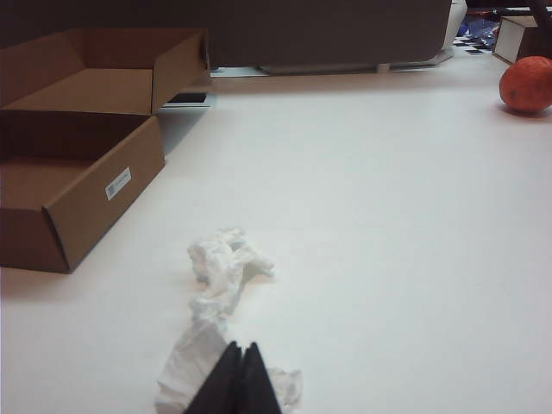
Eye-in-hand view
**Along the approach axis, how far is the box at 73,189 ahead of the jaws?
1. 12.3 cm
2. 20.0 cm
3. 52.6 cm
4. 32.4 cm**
2. 20.0 cm

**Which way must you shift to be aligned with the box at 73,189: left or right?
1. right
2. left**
2. left

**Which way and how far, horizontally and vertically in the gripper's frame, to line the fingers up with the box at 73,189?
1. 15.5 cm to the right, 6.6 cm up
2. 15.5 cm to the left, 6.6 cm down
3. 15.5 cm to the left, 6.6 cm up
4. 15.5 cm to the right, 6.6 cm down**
2. 15.5 cm to the left, 6.6 cm down

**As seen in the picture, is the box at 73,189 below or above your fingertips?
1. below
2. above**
2. above

